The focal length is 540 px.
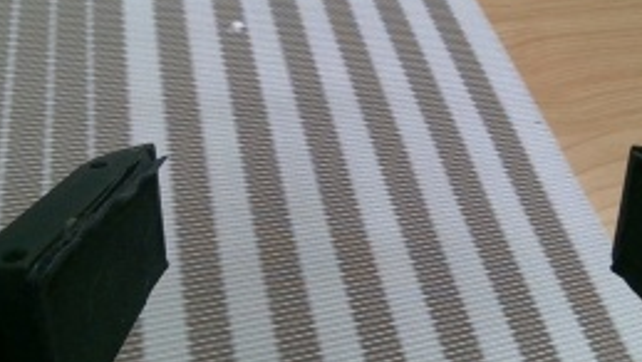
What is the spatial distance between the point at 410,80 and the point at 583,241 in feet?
0.276

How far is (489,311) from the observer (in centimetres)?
16.2

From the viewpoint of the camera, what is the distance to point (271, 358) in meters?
0.147

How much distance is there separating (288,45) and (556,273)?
12.5 centimetres

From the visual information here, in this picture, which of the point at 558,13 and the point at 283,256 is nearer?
the point at 283,256

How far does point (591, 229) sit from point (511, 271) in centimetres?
3.6

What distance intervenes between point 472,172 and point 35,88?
151 millimetres

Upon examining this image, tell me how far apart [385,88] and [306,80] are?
3.0 cm

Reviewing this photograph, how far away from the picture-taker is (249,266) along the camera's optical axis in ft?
0.523

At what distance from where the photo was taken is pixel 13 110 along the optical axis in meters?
0.175

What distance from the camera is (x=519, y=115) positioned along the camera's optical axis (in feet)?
0.668

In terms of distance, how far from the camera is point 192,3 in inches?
8.26

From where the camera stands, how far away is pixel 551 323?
16.2cm

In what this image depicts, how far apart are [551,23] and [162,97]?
6.76 inches

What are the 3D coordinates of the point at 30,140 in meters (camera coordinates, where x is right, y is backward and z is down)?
(-0.090, -0.171, -0.013)

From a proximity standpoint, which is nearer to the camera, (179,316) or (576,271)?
(179,316)

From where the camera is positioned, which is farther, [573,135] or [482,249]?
[573,135]

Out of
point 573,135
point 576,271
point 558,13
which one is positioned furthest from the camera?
point 558,13

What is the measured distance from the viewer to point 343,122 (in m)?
0.190

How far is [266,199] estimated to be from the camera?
6.73 inches

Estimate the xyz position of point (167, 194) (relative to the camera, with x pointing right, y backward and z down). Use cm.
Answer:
(-4.7, -16.8, 0.4)

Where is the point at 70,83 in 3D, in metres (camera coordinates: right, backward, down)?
(-0.085, -0.184, -0.033)

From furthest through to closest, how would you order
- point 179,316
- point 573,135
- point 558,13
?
point 558,13 > point 573,135 > point 179,316
